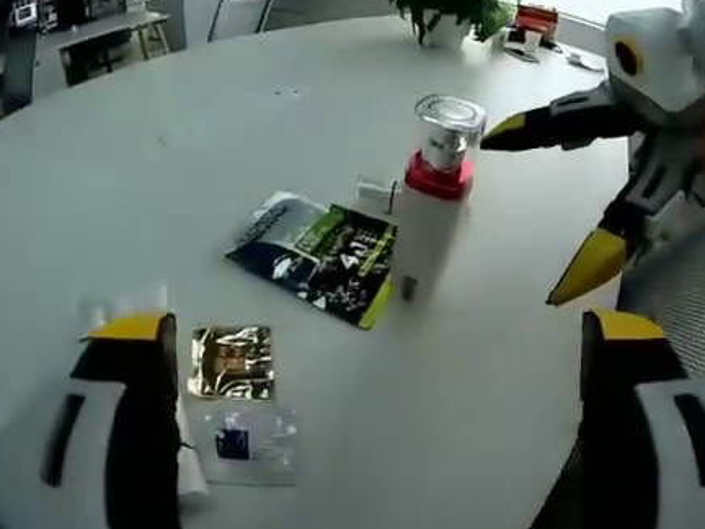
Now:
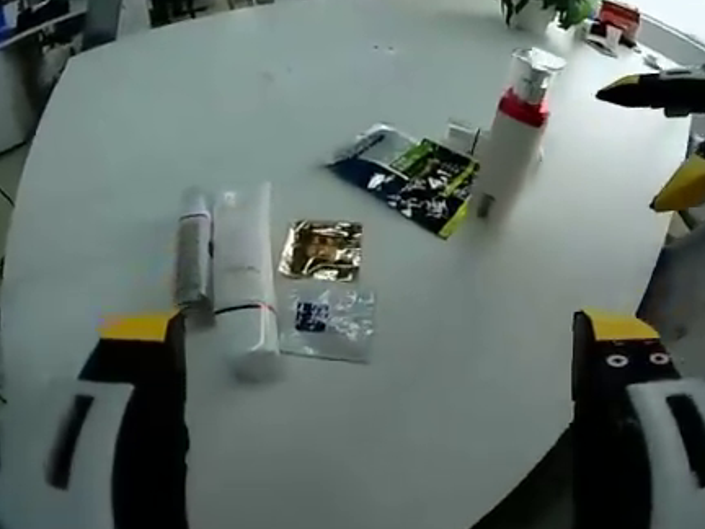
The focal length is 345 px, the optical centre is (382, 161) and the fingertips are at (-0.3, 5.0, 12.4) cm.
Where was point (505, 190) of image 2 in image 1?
[425, 272]
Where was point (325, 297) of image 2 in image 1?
[242, 420]
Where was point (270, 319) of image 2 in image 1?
[188, 456]
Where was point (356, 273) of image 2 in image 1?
[271, 388]
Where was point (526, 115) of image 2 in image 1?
[441, 188]
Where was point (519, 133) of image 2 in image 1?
[437, 206]
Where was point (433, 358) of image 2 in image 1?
[371, 472]
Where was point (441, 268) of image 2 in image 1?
[365, 366]
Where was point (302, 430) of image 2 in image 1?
out of view
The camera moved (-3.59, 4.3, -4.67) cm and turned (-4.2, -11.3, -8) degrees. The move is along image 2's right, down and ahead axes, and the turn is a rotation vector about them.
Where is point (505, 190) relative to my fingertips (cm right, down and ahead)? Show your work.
In image 1: (425, 272)
Lens distortion: small
Without the rotation = (425, 272) rotated by (4.2, 11.3, 8) degrees = (480, 258)
Shift in y = 258 - 190 = 68 px
Pixels from centre = 258 - 161 = 97 px
Depth = (focal length · move down - pixels from centre · move ahead) / shift = (345 · 4.3 - 97 · (-4.67)) / 68 = (1483.5 - (-452.99)) / 68 = 1936.49 / 68 = 28.5 cm
Right of the camera ≈ 10.6 cm
Down from the camera ≈ 2.5 cm
Offset = (right, down, depth) - fingertips = (10.6, 2.5, 28.5) - (-0.3, 5.0, 12.4) = (10.9, -2.5, 16.1) cm
Between the fingers? no
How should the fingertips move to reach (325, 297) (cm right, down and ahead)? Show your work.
In image 1: (242, 420)
Lens distortion: too large to triangulate
Depth by eye ≈ 24.0 cm
Right of the camera ≈ -4.2 cm
Down from the camera ≈ 10.2 cm
Offset = (right, down, depth) - fingertips = (-4.2, 10.2, 24.0) - (-0.3, 5.0, 12.4) = (-3.9, 5.2, 11.6) cm
Between the fingers? no
